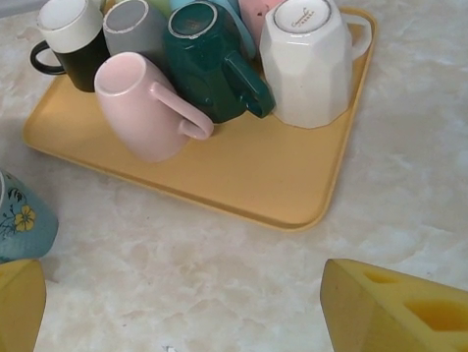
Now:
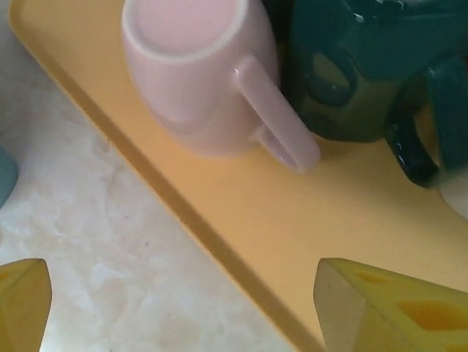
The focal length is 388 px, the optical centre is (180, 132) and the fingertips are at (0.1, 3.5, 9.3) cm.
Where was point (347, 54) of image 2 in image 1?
[193, 65]
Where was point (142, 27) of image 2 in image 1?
[106, 86]
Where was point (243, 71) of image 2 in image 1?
[154, 88]
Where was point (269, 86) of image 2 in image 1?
[169, 92]
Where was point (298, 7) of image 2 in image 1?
[168, 58]
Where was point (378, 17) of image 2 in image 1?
[193, 45]
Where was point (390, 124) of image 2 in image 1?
[238, 97]
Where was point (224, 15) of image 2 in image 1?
[137, 69]
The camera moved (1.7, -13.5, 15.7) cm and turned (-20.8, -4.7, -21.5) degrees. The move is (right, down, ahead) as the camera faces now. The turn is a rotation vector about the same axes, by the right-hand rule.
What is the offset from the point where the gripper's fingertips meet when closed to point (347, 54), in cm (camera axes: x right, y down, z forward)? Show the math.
In image 1: (193, 65)
Lens distortion: small
Corrected for the turn = (193, 65) rotated by (20.8, 4.7, 21.5) degrees = (285, -77)
Shift in y = -77 - 54 = -131 px
Pixels from centre = -77 - 132 = -209 px
Depth = (focal length * move down - pixels from centre * move ahead) / shift = (388 * (-13.5) - (-209) * 15.7) / (-131) = (-5238 - (-3281.3)) / (-131) = -1956.7 / (-131) = 14.9 cm
Right of the camera = (x - centre x) * depth / focal length = (347 - 180) * 14.9 / 388 = 6.4 cm
Down from the camera = (y - centre y) * depth / focal length = (54 - 132) * 14.9 / 388 = -3.0 cm
From the fingertips = (right, down, depth) - fingertips = (6.4, -3.0, 14.9) - (0.1, 3.5, 9.3) = (6.3, -6.5, 5.6) cm
Would the fingertips close on that exact spot? no
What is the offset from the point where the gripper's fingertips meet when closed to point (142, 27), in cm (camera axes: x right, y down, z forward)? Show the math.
In image 1: (106, 86)
Lens distortion: small
Corrected for the turn = (106, 86) rotated by (20.8, 4.7, 21.5) degrees = (184, -88)
Shift in y = -88 - 27 = -115 px
Pixels from centre = -88 - 132 = -220 px
Depth = (focal length * move down - pixels from centre * move ahead) / shift = (388 * (-13.5) - (-220) * 15.7) / (-115) = (-5238 - (-3454)) / (-115) = -1784 / (-115) = 15.5 cm
Right of the camera = (x - centre x) * depth / focal length = (142 - 180) * 15.5 / 388 = -1.5 cm
Down from the camera = (y - centre y) * depth / focal length = (27 - 132) * 15.5 / 388 = -4.2 cm
From the fingertips = (right, down, depth) - fingertips = (-1.5, -4.2, 15.5) - (0.1, 3.5, 9.3) = (-1.6, -7.7, 6.2) cm
Would the fingertips close on that exact spot? no
